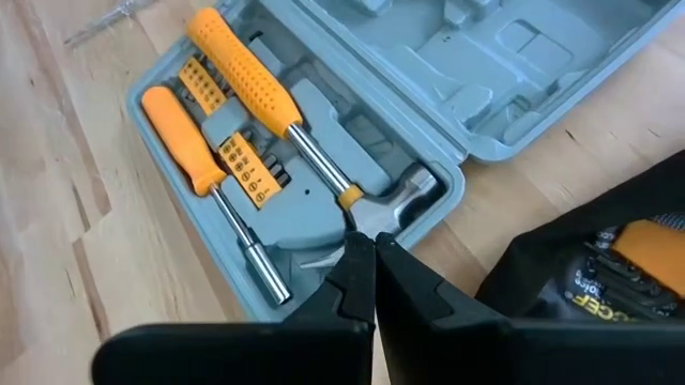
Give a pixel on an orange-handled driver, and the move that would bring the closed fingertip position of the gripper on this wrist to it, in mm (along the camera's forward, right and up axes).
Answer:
(204, 172), offset (84, -88, 31)

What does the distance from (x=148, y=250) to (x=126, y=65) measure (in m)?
0.158

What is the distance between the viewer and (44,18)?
33.2 centimetres

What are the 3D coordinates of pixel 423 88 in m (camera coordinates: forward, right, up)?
(0.168, 0.039, 0.052)

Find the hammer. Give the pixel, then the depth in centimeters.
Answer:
[290, 119], 18.6 centimeters

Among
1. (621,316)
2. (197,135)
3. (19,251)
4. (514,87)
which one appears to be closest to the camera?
(621,316)

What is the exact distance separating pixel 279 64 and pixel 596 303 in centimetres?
20.0

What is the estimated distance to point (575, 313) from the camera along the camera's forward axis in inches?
5.61

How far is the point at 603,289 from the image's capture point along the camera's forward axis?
14.2 cm

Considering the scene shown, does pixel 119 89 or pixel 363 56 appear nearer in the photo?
pixel 363 56

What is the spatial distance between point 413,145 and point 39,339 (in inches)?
11.00

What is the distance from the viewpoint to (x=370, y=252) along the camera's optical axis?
88 mm

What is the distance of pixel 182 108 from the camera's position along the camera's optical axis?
217 mm

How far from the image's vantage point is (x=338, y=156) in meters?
0.177

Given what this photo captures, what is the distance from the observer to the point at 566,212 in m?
0.151

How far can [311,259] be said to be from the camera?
0.585 feet

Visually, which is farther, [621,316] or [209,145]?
[209,145]

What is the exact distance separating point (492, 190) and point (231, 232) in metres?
0.135

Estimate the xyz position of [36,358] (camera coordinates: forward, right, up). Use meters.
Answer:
(0.231, -0.206, -0.110)
